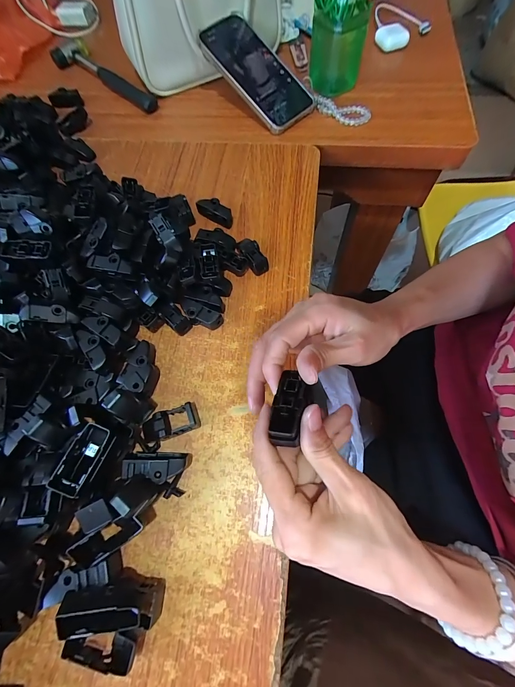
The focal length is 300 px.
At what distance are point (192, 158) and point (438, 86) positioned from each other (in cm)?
36.7

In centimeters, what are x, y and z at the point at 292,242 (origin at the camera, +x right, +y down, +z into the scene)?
(4.0, -11.6, 34.4)

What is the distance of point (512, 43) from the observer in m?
1.062

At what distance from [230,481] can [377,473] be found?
217mm

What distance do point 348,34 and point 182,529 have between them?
0.576 meters

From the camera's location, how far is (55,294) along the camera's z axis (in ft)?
0.921

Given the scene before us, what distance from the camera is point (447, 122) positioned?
0.404 meters

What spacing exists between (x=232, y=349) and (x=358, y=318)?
0.438ft

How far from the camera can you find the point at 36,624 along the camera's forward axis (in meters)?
0.224

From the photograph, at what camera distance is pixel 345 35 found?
0.371 metres

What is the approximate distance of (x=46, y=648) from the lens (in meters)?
0.220

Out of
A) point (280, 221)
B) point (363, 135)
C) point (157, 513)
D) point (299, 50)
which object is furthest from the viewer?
point (299, 50)

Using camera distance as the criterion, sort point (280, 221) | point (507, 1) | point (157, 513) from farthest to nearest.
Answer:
point (507, 1) > point (280, 221) > point (157, 513)

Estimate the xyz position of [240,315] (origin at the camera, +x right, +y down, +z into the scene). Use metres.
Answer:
(-0.018, -0.029, 0.313)

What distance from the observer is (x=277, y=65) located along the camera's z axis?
411 millimetres

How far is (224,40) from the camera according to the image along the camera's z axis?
404mm

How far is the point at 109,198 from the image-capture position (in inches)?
12.41

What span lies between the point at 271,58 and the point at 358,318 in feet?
1.389

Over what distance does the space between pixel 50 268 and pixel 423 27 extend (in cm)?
65.0

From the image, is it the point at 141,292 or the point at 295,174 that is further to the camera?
the point at 295,174

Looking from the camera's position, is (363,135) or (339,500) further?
(363,135)

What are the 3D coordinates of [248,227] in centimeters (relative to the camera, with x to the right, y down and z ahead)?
(-1.1, -13.8, 35.5)

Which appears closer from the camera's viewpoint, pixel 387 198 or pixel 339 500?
pixel 339 500
